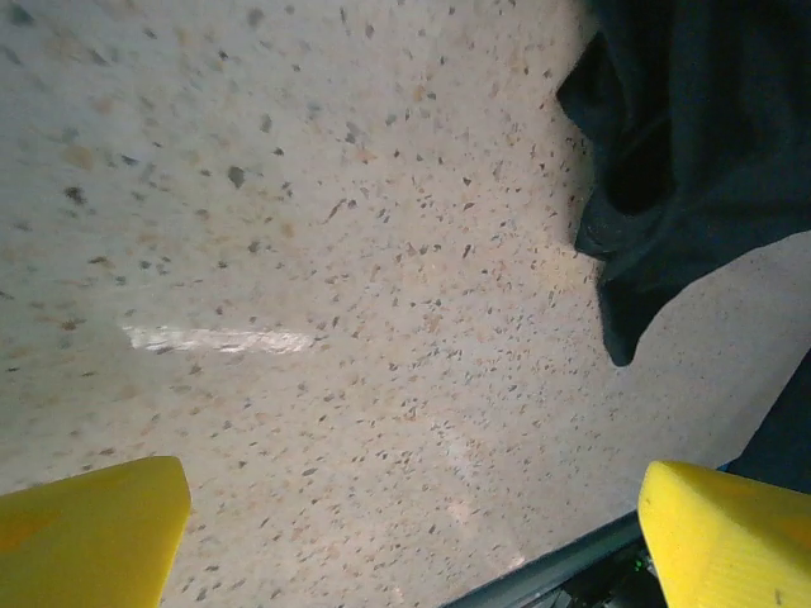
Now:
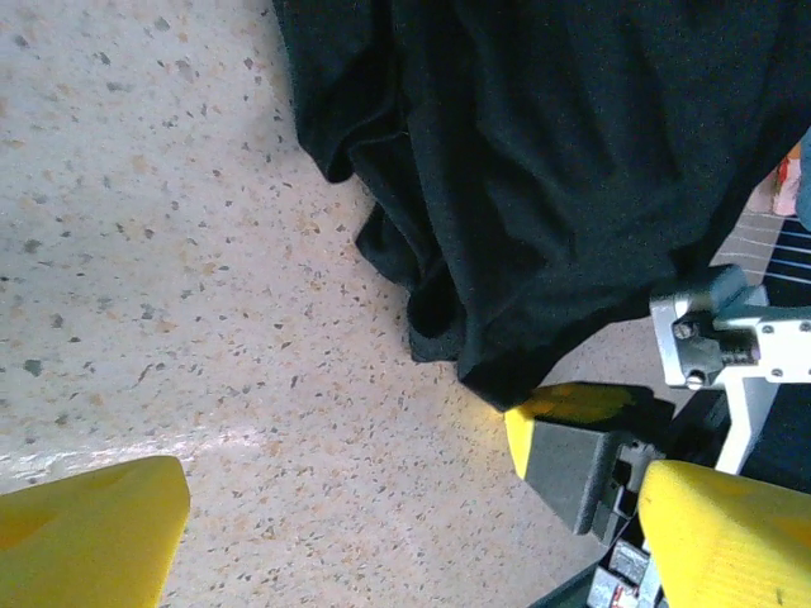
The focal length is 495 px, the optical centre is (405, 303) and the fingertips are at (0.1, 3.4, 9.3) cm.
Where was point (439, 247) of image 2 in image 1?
[666, 102]
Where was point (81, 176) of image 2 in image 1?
out of view
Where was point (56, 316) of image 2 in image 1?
[266, 116]
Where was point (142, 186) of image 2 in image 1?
out of view
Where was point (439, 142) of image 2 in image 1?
out of view
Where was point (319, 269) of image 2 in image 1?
[518, 120]
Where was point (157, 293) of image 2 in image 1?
[365, 111]
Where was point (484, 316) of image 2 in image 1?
[688, 202]
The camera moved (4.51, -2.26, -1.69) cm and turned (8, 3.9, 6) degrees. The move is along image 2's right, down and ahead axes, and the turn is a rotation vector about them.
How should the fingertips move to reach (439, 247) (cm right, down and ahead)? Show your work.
Match in image 1: (666, 102)
Lens distortion: small
Without the rotation = (666, 102) rotated by (-8, -3.9, -6) degrees = (596, 161)
Disparity in x = 596 − 439 = 157 px
Pixels from centre = 596 − 405 = 191 px
Depth = (focal length × move right − pixels from centre × move ahead) ÷ disparity = (495 × 4.51 − 191 × (-1.69)) ÷ 157 = (2232.45 − (-322.79)) ÷ 157 = 2555.24 ÷ 157 = 16.3 cm
Right of the camera = (x − centre x) × depth ÷ focal length = (439 − 405) × 16.3 ÷ 495 = 1.1 cm
Down from the camera = (y − centre y) × depth ÷ focal length = (247 − 303) × 16.3 ÷ 495 = -1.8 cm
From the fingertips = (right, down, depth) − fingertips = (1.1, -1.8, 16.3) − (0.1, 3.4, 9.3) = (1.0, -5.2, 7.0) cm
Would the fingertips close on that exact spot? no
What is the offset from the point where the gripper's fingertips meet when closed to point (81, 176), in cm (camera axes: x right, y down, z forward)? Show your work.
Match in image 1: out of view, so can't triangulate
Depth by eye ≈ 11.1 cm
Right of the camera = (x − centre x) × depth ÷ focal length = (81 − 405) × 11.1 ÷ 495 = -7.3 cm
Down from the camera = (y − centre y) × depth ÷ focal length = (176 − 303) × 11.1 ÷ 495 = -2.8 cm
From the fingertips = (right, down, depth) − fingertips = (-7.3, -2.8, 11.1) − (0.1, 3.4, 9.3) = (-7.4, -6.2, 1.8) cm
Would the fingertips close on that exact spot? no
